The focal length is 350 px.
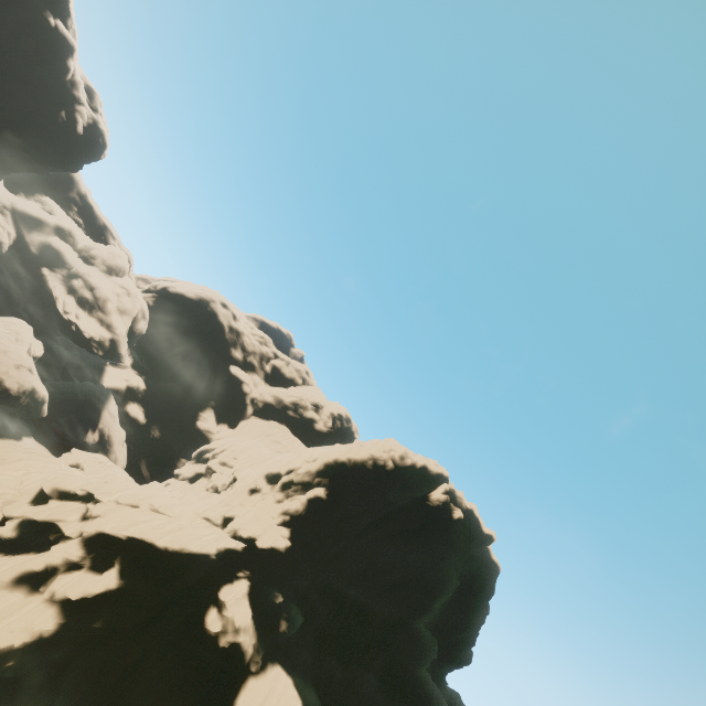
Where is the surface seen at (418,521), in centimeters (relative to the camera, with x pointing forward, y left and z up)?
(3691, -686, -1759)

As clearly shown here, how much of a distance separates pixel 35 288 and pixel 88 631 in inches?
2749

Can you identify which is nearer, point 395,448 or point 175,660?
point 175,660

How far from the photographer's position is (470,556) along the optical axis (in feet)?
145

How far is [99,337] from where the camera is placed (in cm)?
6700

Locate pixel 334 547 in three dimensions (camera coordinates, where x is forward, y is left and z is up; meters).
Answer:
(37.00, 1.91, -20.41)

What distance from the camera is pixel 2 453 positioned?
3619 centimetres

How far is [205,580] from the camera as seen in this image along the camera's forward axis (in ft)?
94.2

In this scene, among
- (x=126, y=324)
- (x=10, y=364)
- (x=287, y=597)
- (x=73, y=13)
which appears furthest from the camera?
(x=126, y=324)

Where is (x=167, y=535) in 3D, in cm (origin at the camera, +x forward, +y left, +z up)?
(2730, 1437, -1412)

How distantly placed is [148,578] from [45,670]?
6.34 m

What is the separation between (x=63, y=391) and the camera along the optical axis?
219 feet

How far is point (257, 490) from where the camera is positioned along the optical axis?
41.6 metres

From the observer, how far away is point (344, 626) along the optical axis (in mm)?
35625

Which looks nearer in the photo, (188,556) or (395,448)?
(188,556)

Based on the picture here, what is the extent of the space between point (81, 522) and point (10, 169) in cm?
5338

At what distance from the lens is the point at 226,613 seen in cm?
2686

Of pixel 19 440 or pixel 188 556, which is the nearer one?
pixel 188 556

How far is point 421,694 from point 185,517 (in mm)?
31081

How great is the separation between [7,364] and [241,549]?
4153 centimetres

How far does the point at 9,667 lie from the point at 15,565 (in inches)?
286

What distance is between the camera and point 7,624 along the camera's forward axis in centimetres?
2180

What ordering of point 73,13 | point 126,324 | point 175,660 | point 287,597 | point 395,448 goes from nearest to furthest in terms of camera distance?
1. point 175,660
2. point 287,597
3. point 395,448
4. point 73,13
5. point 126,324
